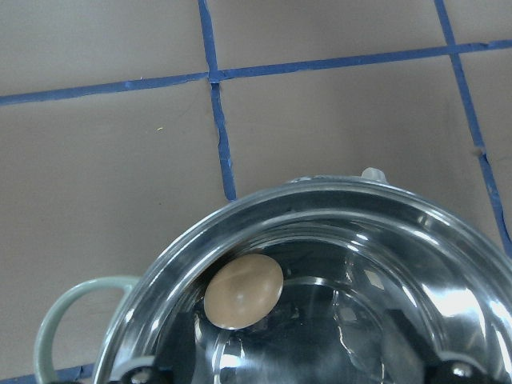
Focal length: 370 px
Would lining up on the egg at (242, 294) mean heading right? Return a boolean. False
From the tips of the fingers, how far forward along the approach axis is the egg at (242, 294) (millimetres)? The egg at (242, 294) lies ahead of the gripper tips, along the gripper axis, by 77 millimetres.
